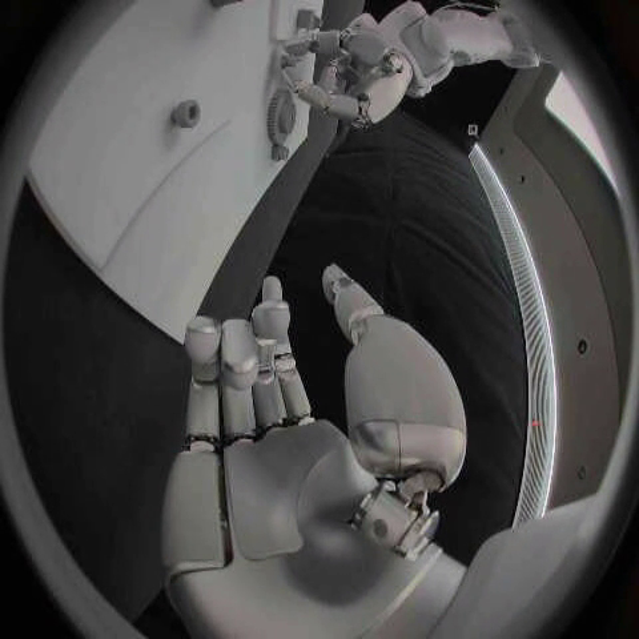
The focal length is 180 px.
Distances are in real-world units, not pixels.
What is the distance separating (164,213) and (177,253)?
3.1 centimetres

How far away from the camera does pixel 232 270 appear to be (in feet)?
0.76

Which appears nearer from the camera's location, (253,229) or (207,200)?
(207,200)

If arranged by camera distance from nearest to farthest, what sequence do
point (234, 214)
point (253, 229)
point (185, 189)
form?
point (185, 189), point (234, 214), point (253, 229)

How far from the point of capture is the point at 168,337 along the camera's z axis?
13.2 cm

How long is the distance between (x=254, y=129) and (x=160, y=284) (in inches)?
6.50

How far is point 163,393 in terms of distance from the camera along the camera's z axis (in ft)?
0.43

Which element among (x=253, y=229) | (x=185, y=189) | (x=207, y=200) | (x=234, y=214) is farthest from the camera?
(x=253, y=229)

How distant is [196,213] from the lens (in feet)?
0.39

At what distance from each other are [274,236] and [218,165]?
23.1cm

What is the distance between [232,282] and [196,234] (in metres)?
0.12

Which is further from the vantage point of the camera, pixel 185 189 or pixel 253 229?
pixel 253 229

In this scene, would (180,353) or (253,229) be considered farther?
(253,229)

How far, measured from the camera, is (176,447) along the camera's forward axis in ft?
0.50

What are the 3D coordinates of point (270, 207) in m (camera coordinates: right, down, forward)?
(-0.078, -0.158, 0.290)

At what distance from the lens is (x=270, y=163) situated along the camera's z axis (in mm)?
214

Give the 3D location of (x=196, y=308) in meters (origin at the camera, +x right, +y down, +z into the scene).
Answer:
(-0.121, -0.008, 0.158)

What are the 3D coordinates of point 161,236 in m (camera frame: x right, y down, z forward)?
(-0.106, -0.045, 0.091)

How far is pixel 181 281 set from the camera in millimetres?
127

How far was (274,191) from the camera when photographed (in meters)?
0.28

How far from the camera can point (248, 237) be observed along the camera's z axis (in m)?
0.25

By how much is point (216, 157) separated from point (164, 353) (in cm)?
14.9

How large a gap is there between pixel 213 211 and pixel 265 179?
0.364ft
